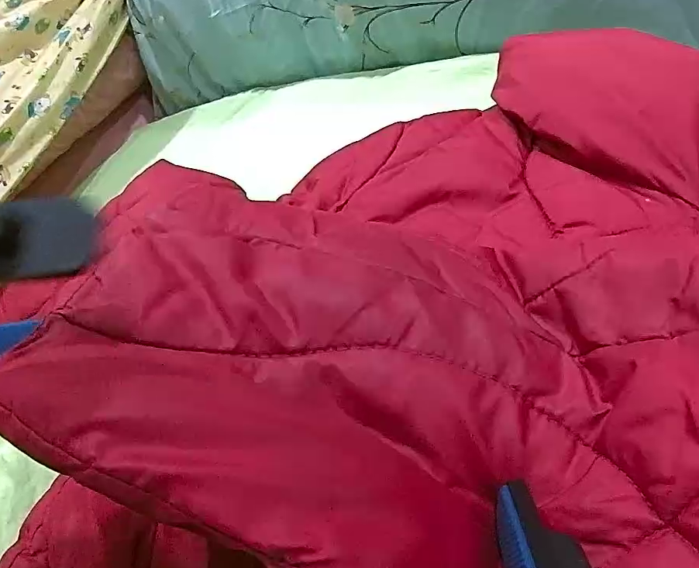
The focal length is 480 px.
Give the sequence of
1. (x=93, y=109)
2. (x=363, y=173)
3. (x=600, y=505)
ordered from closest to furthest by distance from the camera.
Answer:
(x=600, y=505)
(x=363, y=173)
(x=93, y=109)

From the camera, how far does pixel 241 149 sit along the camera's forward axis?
41.4 cm

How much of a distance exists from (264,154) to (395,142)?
0.16 meters

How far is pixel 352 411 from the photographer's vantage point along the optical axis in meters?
0.10

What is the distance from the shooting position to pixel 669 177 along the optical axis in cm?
16.9

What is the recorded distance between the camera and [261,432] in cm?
8.7

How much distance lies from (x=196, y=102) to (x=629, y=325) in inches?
24.06

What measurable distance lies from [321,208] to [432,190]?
60 mm

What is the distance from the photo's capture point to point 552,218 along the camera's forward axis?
181 millimetres

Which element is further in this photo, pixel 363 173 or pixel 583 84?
pixel 363 173

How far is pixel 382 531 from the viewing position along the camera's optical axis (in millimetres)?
79

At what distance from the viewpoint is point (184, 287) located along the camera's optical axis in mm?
106

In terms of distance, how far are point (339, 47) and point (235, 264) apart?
381mm

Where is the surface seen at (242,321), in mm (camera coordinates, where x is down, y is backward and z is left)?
(8, -105, 24)

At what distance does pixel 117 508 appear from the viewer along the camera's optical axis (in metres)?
0.16

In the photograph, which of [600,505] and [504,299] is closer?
[600,505]

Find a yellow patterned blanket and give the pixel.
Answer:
(6, 52)

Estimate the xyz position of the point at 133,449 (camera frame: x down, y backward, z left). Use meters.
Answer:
(0.028, -0.078, 0.041)
